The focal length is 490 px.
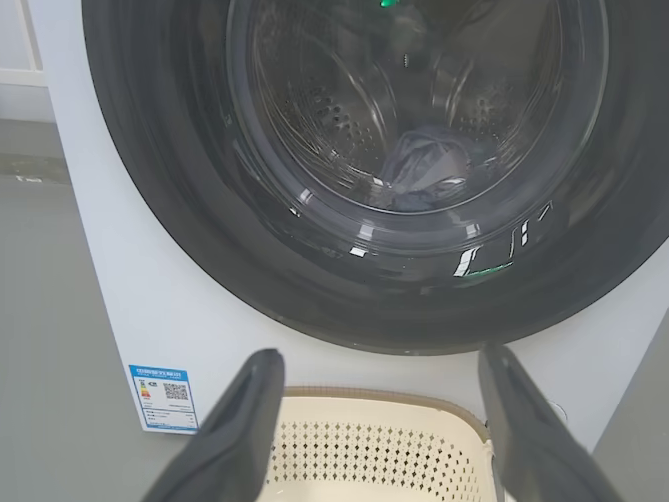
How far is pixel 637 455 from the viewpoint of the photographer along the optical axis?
59.9cm

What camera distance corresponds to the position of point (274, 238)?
0.43 metres

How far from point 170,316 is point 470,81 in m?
0.37

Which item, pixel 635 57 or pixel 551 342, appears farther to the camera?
pixel 551 342

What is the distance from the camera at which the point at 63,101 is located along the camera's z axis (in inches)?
16.27

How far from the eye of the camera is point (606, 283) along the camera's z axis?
0.38 m

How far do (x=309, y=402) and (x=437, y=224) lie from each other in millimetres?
237

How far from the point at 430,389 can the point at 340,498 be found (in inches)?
6.59

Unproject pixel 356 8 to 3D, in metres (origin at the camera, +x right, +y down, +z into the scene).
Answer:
(0.018, -0.191, 0.391)

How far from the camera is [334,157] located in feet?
1.49

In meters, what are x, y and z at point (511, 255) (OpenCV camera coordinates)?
(0.153, 0.004, 0.407)

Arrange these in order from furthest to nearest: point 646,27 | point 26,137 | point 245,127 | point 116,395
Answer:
point 26,137, point 116,395, point 245,127, point 646,27

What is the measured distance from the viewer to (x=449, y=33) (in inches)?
15.44

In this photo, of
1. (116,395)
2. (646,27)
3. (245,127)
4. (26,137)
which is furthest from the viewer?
(26,137)

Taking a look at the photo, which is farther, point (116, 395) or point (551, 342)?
point (116, 395)

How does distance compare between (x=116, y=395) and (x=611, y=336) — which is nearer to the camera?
(x=611, y=336)

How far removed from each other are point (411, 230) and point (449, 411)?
20.3 centimetres

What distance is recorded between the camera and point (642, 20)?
30.9 cm

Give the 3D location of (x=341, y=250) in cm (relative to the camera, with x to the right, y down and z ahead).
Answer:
(0.7, 0.0, 44.3)

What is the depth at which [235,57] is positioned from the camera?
394mm

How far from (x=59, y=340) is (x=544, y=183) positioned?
2.391 ft

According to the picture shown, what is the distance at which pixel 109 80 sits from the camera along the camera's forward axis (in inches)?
14.51
